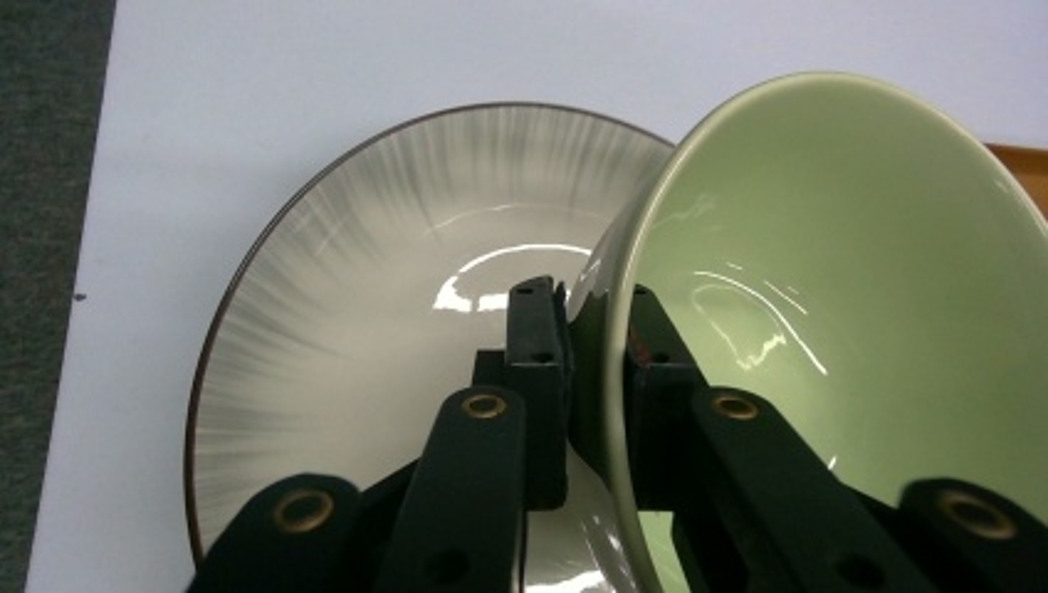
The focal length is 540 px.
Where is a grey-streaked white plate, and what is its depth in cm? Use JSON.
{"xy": [470, 203], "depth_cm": 16.6}
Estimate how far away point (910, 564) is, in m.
0.046
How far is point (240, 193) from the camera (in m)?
0.157
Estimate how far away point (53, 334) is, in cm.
69.5
